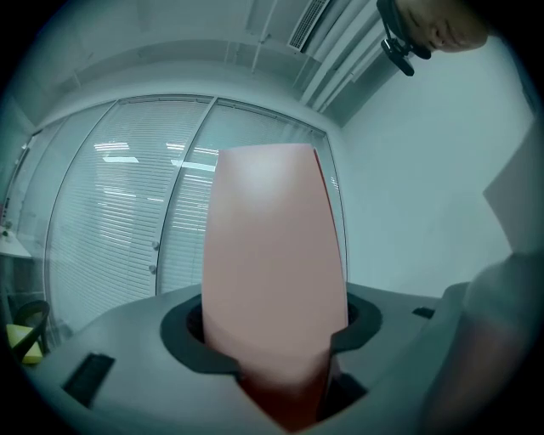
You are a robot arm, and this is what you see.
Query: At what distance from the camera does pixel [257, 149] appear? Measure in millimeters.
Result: Roughly 89 millimeters.
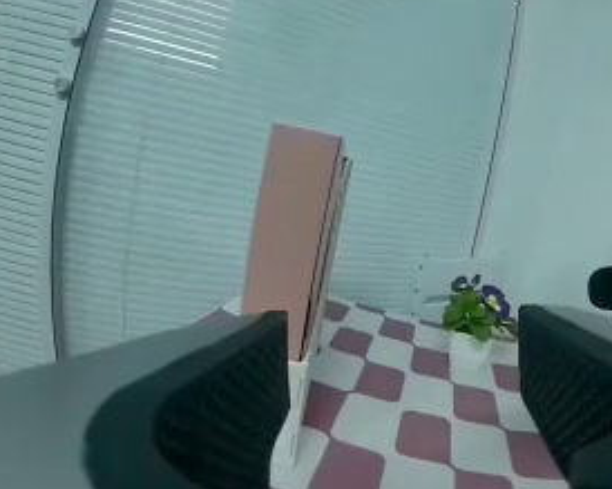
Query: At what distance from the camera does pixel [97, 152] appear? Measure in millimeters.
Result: Roughly 672 millimeters.
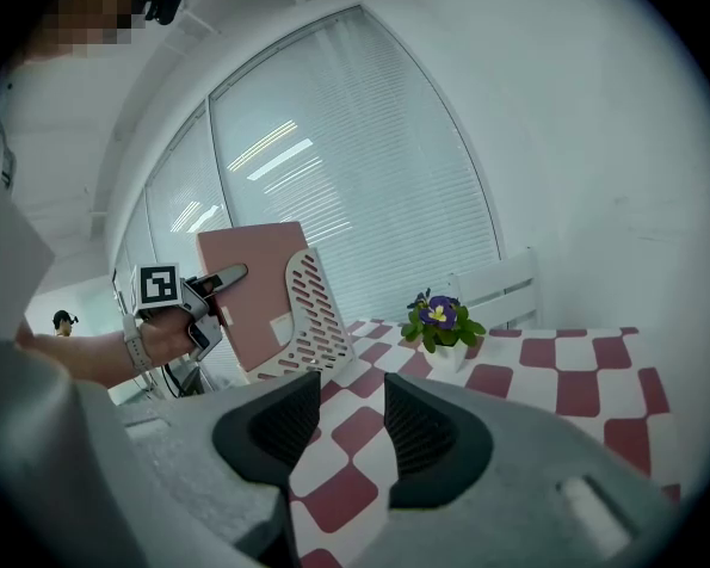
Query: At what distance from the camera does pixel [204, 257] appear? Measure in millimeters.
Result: Roughly 258 millimeters.
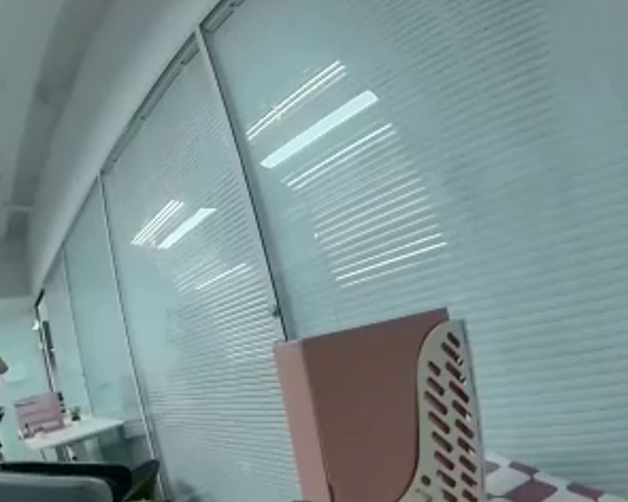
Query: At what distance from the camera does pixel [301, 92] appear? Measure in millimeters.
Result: Roughly 955 millimeters.
